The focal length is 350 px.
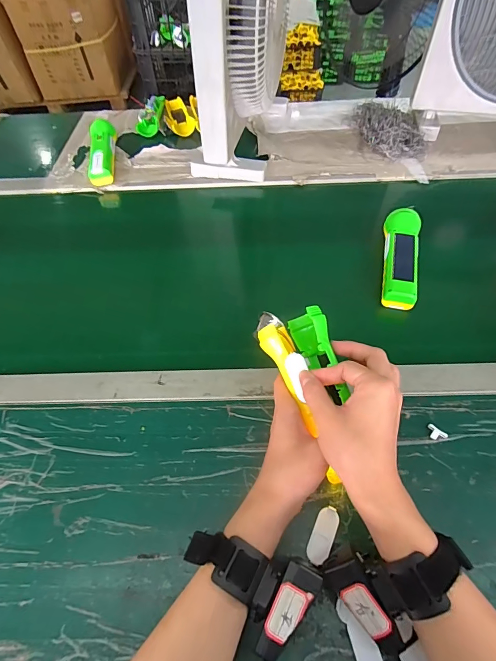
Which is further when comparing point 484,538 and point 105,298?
point 105,298

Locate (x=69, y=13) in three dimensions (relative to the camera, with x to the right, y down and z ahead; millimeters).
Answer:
(-1028, -1824, 2029)

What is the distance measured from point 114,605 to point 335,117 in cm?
93.1

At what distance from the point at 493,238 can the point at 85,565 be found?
41.14 inches

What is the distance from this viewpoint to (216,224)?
77.4cm

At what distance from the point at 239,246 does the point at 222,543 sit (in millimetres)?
654

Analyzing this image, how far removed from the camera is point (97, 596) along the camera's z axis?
316mm

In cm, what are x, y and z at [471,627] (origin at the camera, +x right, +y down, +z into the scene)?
(15.8, 21.0, 25.0)

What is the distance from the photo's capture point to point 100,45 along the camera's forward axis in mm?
2219

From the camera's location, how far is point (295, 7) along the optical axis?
82.65 inches

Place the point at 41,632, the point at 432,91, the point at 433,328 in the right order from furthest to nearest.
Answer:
the point at 433,328, the point at 432,91, the point at 41,632

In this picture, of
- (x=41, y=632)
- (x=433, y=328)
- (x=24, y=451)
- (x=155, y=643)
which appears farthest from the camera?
(x=433, y=328)

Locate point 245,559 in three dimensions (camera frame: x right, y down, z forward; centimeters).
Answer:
(-0.2, 17.9, 27.6)

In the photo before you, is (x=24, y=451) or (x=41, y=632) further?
(x=24, y=451)

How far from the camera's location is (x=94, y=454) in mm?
386

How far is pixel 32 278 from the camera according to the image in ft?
2.220

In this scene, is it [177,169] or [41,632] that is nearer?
[41,632]

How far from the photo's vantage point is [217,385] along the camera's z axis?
1.396 ft

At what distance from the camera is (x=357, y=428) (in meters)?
0.275

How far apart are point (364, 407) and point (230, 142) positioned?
0.559 metres

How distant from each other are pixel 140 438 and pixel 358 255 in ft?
2.493

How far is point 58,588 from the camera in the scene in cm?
32.0

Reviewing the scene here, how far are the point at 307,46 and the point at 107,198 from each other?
7.281 feet
